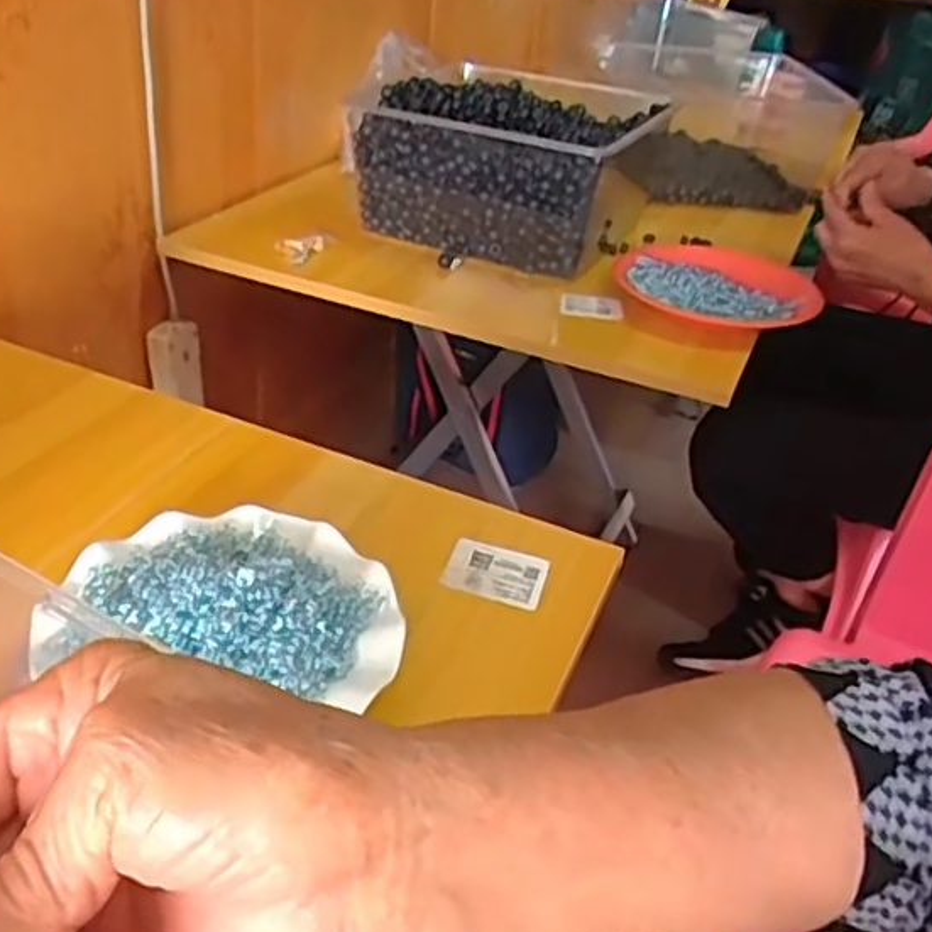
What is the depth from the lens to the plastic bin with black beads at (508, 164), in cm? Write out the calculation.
Opposite edges: (351, 147), (645, 198)
Physical size across the line of sight ≈ 34.2 cm
Apparent size = √((645 - 351)² + (198 - 147)²) = 298 px
Focal length ≈ 970 px
Distance = focal length · physical size / apparent size = 970 · 34.2 / 298 = 111.3 cm
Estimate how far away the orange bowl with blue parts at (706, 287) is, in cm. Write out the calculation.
Opposite edges: (613, 272), (824, 302)
Physical size across the line of sight ≈ 21.2 cm
Apparent size = √((824 - 613)² + (302 - 272)²) = 213 px
Distance = focal length · physical size / apparent size = 970 · 21.2 / 213 = 96.5 cm
